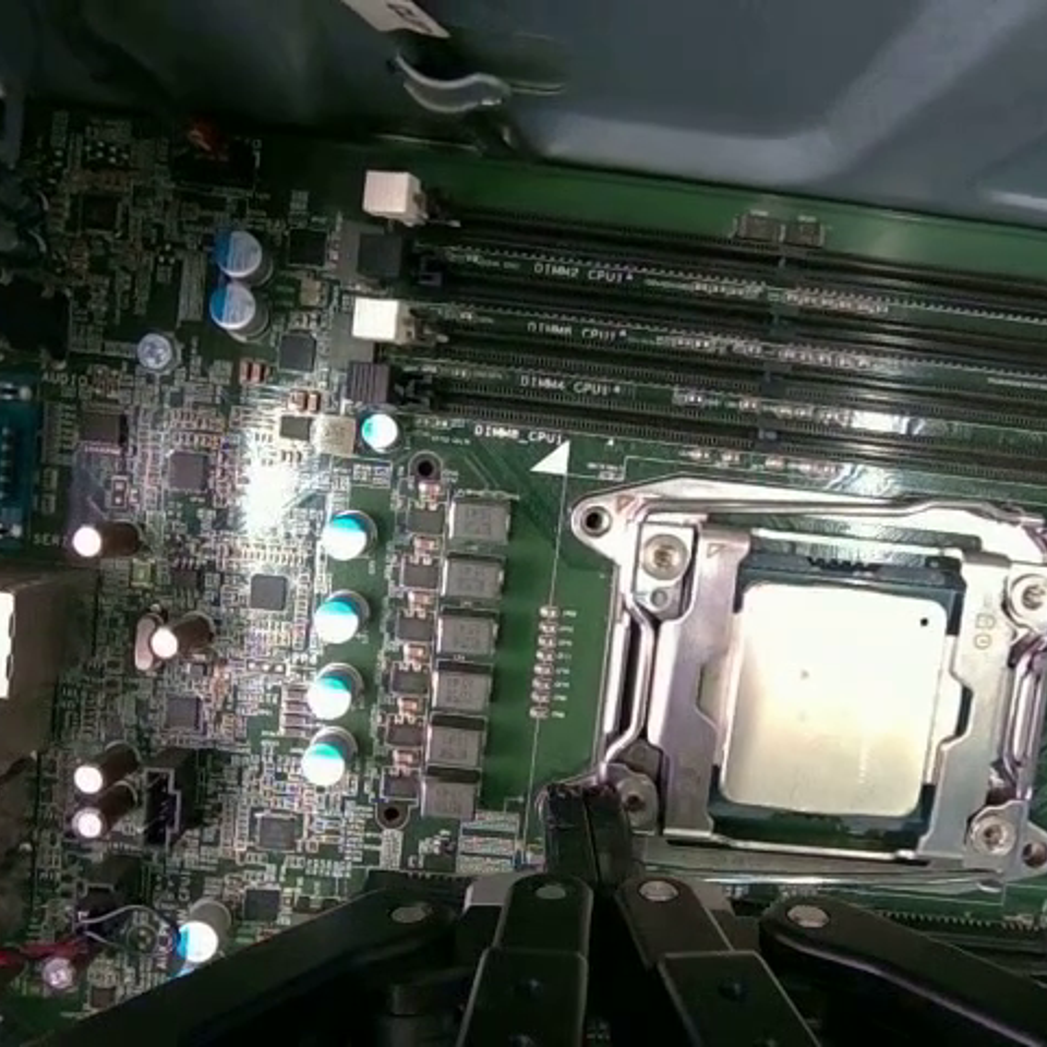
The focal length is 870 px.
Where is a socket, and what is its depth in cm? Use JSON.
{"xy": [653, 655], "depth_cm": 16.1}
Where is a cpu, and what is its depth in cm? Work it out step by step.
Location: (838, 703)
Edges: (820, 814), (843, 589)
Apparent size = √((843 - 820)² + (814 - 589)²) = 226 px
True size ≈ 4.3 cm
Depth = focal length · true size / apparent size = 870 · 4.3 / 226 = 16.6 cm
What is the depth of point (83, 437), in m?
0.158
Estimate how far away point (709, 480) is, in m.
0.162
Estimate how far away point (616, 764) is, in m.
0.163
